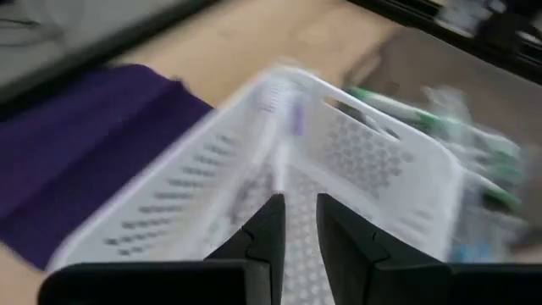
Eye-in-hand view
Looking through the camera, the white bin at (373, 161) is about 21.5 cm away.
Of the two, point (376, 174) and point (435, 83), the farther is point (435, 83).
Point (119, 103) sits 26.6 cm from the camera.
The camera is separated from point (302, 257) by 20.8 cm.
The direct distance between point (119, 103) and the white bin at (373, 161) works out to 24.0 cm.
